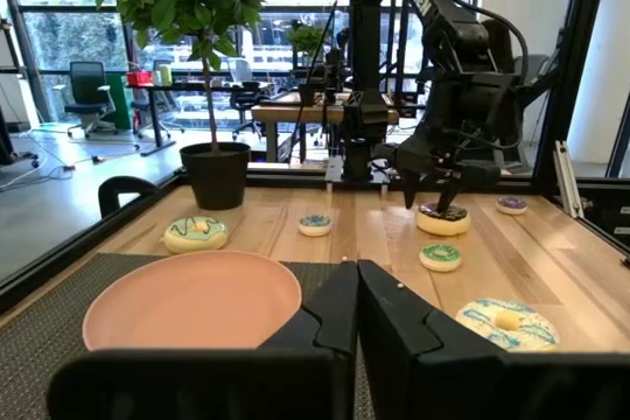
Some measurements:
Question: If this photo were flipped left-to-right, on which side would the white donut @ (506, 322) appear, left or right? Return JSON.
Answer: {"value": "left"}

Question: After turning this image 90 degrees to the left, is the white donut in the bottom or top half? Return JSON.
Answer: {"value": "top"}

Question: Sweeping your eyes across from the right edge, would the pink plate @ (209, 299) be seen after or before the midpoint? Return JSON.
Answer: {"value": "after"}

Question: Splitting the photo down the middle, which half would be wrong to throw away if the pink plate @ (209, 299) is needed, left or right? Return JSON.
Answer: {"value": "left"}

